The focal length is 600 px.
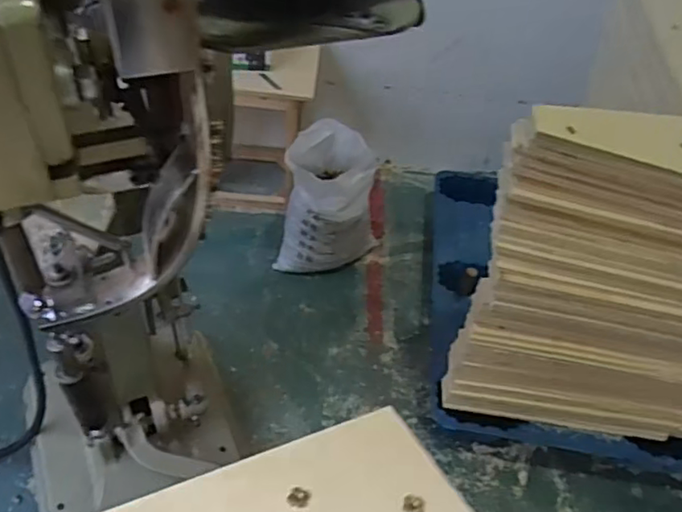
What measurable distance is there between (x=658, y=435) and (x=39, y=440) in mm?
1468

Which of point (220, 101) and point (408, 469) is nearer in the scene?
point (408, 469)

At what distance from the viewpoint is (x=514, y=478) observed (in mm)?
1523

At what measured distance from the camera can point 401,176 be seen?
2235 millimetres

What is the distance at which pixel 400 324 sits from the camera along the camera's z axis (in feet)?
5.883

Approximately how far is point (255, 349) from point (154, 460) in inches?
19.52

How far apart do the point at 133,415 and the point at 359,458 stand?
38.24 inches

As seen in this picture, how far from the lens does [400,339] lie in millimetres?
1755

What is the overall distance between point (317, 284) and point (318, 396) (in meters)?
0.392

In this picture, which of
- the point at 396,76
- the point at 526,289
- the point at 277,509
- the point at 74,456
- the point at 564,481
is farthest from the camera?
the point at 396,76

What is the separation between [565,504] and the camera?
148.6 cm

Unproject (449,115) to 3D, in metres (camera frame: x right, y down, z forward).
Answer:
(0.382, -0.498, 2.138)

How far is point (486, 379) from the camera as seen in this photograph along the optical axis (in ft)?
4.492

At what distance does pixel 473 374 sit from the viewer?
1375 millimetres

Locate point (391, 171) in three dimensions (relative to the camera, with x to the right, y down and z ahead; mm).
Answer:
(187, -315, 2254)

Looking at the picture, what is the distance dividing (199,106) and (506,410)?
4.064 feet

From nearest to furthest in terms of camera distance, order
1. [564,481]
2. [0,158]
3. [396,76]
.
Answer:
[0,158] < [564,481] < [396,76]

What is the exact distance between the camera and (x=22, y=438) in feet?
4.593

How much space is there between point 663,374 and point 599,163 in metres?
0.597

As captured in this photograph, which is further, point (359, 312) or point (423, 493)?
point (359, 312)

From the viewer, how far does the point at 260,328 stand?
5.943 ft

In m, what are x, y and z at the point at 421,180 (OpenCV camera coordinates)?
(0.297, -0.278, 2.227)

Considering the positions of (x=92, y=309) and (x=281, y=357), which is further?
(x=281, y=357)
